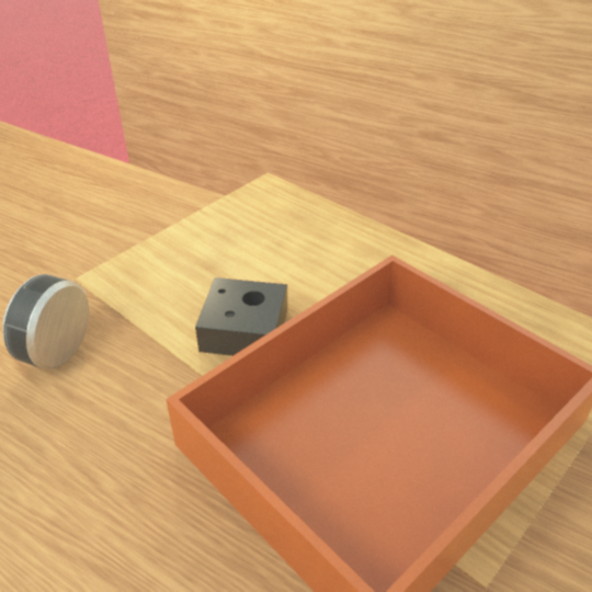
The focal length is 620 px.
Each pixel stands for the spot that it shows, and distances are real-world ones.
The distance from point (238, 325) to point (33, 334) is 7.1 in.
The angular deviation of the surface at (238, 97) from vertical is 0 deg.
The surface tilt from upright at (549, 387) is 0 deg.
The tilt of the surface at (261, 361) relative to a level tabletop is 90 deg.
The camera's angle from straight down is 50 deg.
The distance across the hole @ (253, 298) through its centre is 0.9 in.
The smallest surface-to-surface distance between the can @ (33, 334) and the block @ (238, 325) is 4.3 in.
